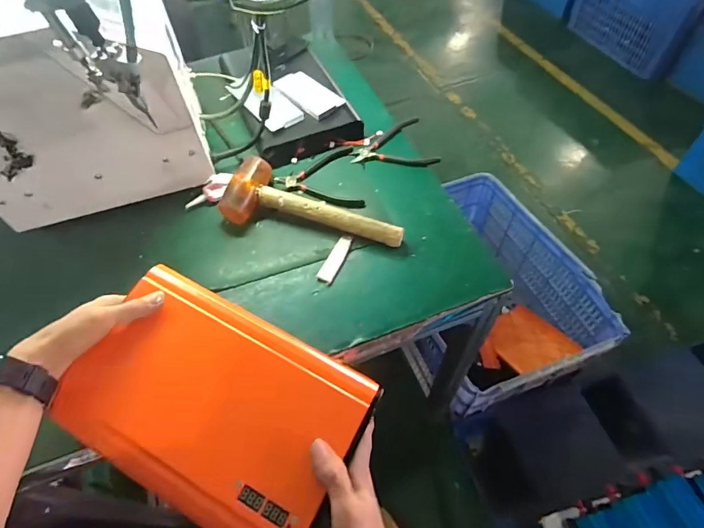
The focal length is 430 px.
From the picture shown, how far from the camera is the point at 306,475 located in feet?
1.301

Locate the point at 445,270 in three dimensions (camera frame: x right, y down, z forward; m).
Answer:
(0.128, 0.009, 0.596)

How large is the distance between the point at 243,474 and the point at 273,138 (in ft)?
1.725

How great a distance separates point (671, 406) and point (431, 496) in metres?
0.647

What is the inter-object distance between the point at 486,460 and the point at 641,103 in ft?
6.057

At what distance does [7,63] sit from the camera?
469 mm

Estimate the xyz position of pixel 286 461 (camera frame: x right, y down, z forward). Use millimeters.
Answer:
(-62, 186, 401)

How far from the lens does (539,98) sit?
88.59 inches

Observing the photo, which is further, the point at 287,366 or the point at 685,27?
the point at 685,27

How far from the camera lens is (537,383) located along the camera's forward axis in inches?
43.16

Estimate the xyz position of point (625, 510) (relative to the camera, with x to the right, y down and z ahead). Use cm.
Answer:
(41.6, 37.7, 67.3)

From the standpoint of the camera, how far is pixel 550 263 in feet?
3.941

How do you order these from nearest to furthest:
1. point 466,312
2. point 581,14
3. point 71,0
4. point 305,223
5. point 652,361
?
1. point 71,0
2. point 466,312
3. point 305,223
4. point 652,361
5. point 581,14

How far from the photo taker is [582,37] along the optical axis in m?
2.261

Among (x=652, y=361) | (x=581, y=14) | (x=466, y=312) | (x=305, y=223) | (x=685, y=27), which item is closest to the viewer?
(x=466, y=312)

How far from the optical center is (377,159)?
73.2 cm

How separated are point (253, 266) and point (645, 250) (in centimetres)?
146.1

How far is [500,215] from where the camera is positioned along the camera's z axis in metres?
1.324

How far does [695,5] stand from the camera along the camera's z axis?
1.748 m

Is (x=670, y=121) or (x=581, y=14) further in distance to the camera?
(x=581, y=14)

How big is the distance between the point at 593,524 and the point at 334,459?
53.2 cm

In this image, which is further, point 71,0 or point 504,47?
point 504,47

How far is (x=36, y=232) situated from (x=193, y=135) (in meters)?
0.295
